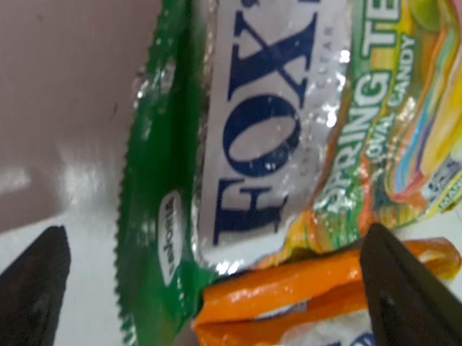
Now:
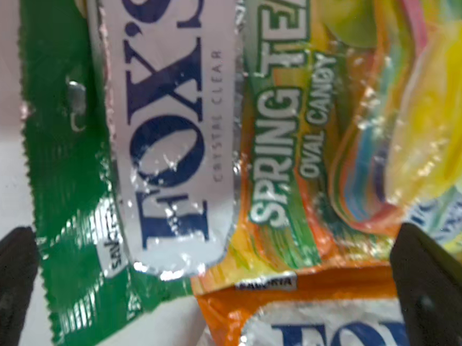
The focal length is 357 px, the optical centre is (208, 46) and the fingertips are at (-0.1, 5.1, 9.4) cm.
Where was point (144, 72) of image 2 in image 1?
[254, 46]
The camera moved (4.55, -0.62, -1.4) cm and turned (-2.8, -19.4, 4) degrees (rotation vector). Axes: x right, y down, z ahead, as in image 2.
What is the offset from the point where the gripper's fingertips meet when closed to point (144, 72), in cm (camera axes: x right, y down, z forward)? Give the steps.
Match in image 1: (254, 46)
Lens distortion: small
Corrected for the turn = (254, 46) rotated by (2.8, 19.4, -4) degrees = (387, 19)
Disparity in x = 387 − 144 = 243 px
Pixels from centre = 387 − 208 = 179 px
Depth = (focal length × move right − pixels from centre × move ahead) / disparity = (357 × 4.55 − 179 × (-1.4)) / 243 = (1624.35 − (-250.6)) / 243 = 1874.95 / 243 = 7.7 cm
Right of the camera = (x − centre x) × depth / focal length = (144 − 208) × 7.7 / 357 = -1.4 cm
Down from the camera = (y − centre y) × depth / focal length = (72 − 46) × 7.7 / 357 = 0.6 cm
From the fingertips = (right, down, depth) − fingertips = (-1.4, 0.6, 7.7) − (-0.1, 5.1, 9.4) = (-1.3, -4.5, -1.7) cm
Would closing now pinch that exact spot? no
